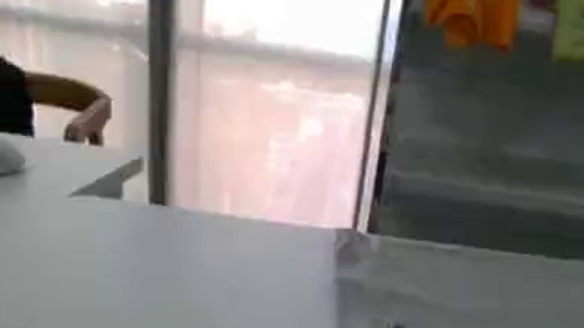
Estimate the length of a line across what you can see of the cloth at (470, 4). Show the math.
Actual size ≈ 17.7 cm
Edges: (426, 2), (517, 8)
Size in the image = √((517 - 426)² + (8 - 2)²) = 91 px
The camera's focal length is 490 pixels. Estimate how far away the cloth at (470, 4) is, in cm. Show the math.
Distance = focal length · actual size / size in the image = 490 · 17.7 / 91 = 95.3 cm
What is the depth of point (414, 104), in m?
1.36
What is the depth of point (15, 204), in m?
0.46
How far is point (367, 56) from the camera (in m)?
1.51
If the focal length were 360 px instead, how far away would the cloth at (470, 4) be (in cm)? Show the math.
Distance = focal length · actual size / size in the image = 360 · 17.7 / 91 = 70.0 cm
